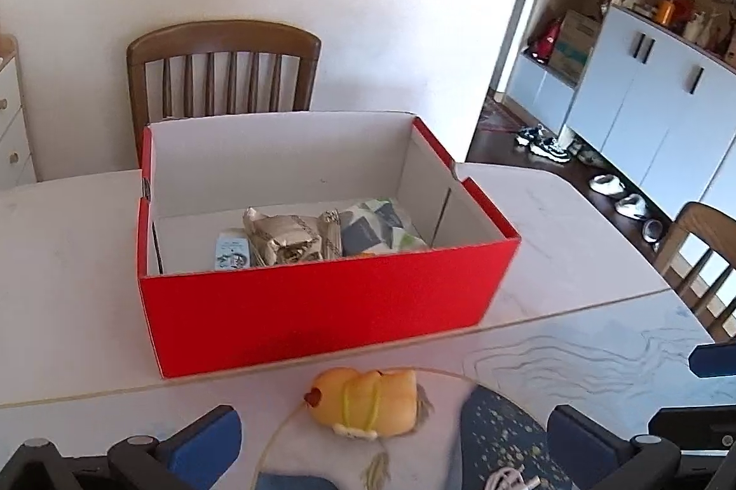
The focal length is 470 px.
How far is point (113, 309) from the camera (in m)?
0.346
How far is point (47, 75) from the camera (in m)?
0.752
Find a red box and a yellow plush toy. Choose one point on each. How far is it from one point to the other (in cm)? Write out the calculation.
Red box: at (207, 169), depth: about 42.2 cm
Yellow plush toy: at (373, 404), depth: about 30.0 cm
Offset across the image: about 25.6 cm
Depth offset = 42.2 - 30.0 = 12.2 cm
Straight-line distance = sqrt(offset across the image^2 + depth offset^2) = sqrt(25.6^2 + 12.2^2) = 28.4 cm
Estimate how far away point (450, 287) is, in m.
0.361
